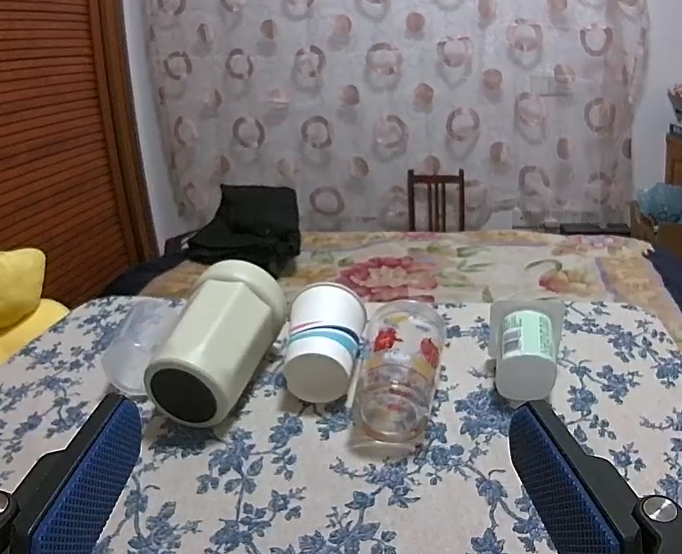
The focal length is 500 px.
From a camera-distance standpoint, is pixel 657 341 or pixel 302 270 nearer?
pixel 657 341

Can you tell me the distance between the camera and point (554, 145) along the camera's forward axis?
197.2 cm

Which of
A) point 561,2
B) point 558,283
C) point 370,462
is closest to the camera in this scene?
point 370,462

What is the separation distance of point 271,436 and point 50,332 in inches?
13.56

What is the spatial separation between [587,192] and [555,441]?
2201 mm

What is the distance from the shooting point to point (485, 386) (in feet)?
1.274

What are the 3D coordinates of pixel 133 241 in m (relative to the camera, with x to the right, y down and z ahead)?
(-0.640, -0.108, 1.464)

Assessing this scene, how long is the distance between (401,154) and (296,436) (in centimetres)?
192.8

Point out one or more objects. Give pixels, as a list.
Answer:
- glass cup (398, 374)

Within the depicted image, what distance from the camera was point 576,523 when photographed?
0.077m

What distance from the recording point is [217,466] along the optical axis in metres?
0.324

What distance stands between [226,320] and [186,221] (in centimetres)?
220.0

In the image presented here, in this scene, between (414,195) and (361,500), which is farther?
(414,195)

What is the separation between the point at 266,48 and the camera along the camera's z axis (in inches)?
80.89

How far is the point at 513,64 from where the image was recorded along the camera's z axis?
1.893 metres

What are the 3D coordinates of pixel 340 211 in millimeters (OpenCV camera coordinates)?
(-2, -299, 2277)

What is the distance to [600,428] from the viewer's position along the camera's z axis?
318 mm

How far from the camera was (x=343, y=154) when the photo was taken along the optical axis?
218.2cm
